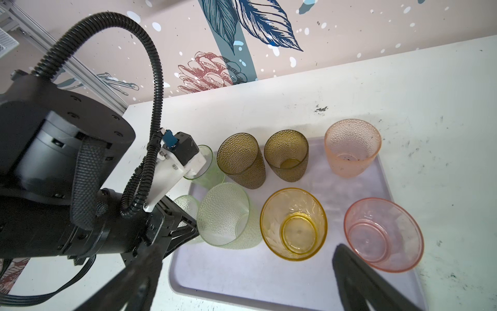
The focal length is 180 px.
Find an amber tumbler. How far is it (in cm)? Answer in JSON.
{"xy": [240, 162], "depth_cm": 36.5}
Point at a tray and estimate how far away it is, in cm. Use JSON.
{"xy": [249, 277], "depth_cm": 28.6}
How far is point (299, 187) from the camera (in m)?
0.33
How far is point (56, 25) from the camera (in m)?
0.54
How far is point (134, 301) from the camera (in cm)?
7.6
